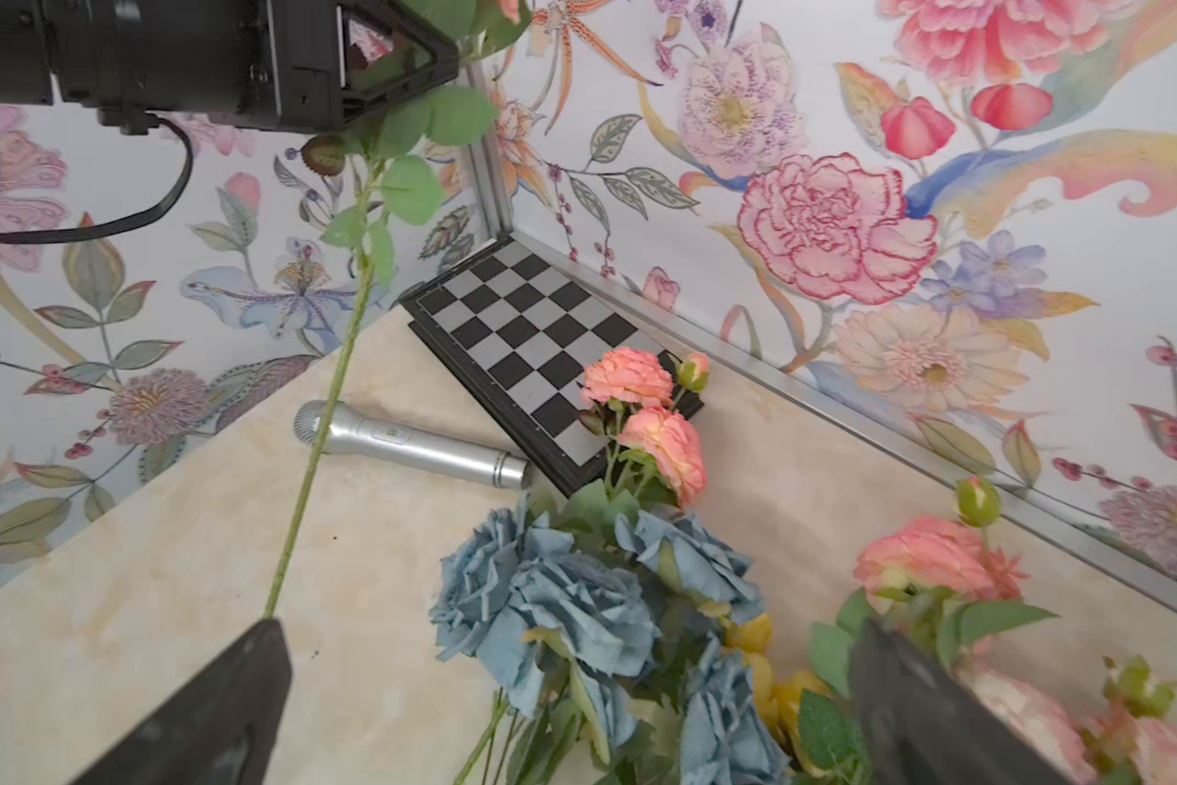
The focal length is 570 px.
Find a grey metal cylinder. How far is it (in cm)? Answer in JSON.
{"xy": [361, 435], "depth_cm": 53.2}
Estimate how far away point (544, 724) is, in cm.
33.8
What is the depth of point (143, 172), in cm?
51.2
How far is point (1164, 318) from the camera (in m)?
0.34
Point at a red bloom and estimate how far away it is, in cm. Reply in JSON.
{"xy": [919, 129], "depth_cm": 38.5}
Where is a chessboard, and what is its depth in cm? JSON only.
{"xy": [504, 318], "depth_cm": 62.2}
